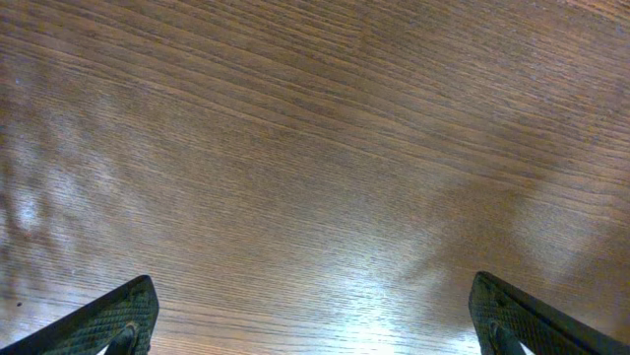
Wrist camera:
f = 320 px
Query: Kindly provide the distance between the surface at x=191, y=253 and the surface at x=19, y=133. Round it.
Result: 12 cm
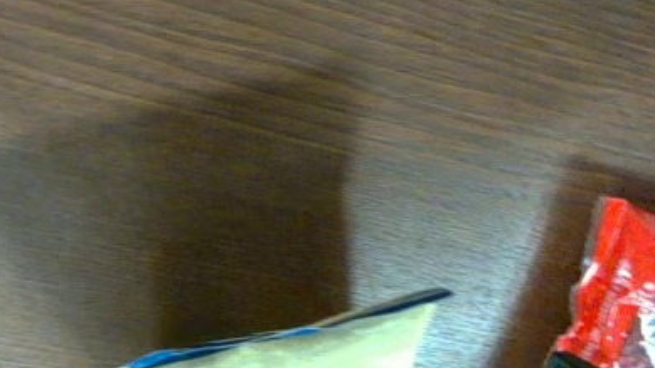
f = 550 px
Query: Kindly provide the distance between the surface at x=49, y=232 and the surface at x=209, y=283. Round it.
Result: 6 cm
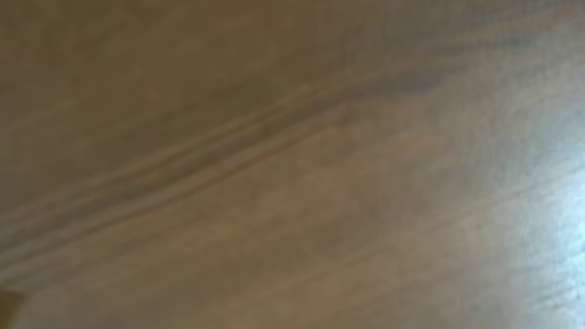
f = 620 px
Query: Kindly provide the distance between the surface at x=490, y=253 and the surface at x=85, y=285. Round it.
Result: 22 cm
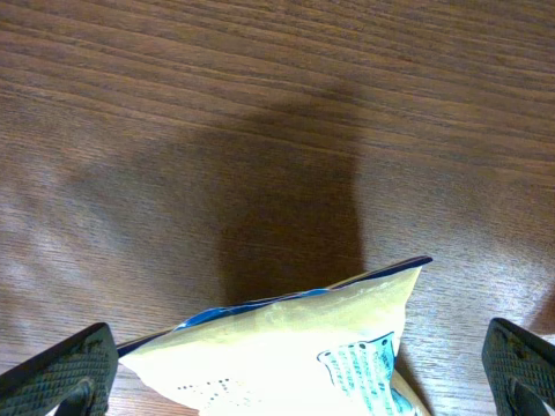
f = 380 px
Query: Kindly provide the distance between the surface at x=473, y=188 and the surface at x=479, y=273. Round it.
Result: 5 cm
